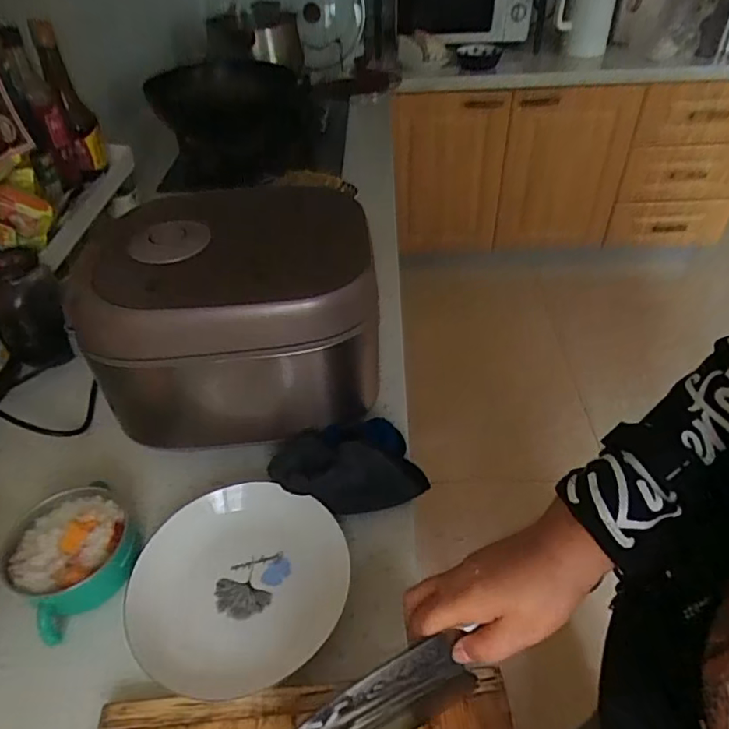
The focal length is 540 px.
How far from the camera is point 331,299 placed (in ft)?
1.66

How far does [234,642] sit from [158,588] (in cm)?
8.9

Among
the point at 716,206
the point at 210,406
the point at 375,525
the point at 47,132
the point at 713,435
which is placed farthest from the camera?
the point at 716,206

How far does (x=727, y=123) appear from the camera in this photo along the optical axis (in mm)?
1931

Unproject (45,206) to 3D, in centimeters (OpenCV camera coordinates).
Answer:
(-41.9, -20.7, 71.5)

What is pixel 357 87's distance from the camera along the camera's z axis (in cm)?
121.6

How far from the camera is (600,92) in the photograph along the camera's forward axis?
1.85 m

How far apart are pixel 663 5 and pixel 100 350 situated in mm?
2239

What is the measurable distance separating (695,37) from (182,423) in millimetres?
2148

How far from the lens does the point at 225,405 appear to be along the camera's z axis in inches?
24.84

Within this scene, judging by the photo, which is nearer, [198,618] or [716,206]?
[198,618]

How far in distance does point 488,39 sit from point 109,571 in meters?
2.06

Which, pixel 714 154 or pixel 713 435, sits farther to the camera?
pixel 714 154

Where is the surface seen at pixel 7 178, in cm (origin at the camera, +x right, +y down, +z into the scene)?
(-46.1, -24.0, 70.2)

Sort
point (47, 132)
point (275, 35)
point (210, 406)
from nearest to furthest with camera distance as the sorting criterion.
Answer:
point (210, 406), point (47, 132), point (275, 35)

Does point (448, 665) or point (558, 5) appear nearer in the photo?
point (448, 665)

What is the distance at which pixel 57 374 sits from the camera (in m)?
0.76

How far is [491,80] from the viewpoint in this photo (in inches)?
73.14

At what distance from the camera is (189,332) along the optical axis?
49.6 cm

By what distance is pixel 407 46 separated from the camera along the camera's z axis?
5.823 ft

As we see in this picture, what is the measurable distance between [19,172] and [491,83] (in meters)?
1.61

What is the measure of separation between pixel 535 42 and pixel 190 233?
1887 millimetres

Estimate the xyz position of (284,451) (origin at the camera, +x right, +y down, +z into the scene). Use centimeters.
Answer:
(-8.6, 9.4, 58.9)
